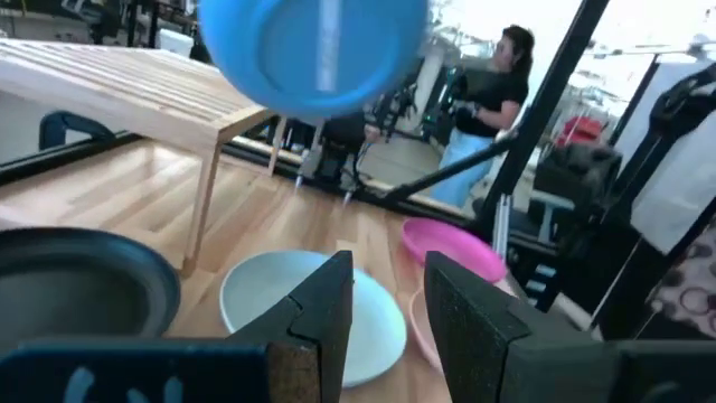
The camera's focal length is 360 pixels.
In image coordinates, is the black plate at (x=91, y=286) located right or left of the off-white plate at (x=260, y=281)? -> left
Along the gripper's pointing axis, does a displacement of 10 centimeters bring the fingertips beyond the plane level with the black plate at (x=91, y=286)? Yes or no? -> no
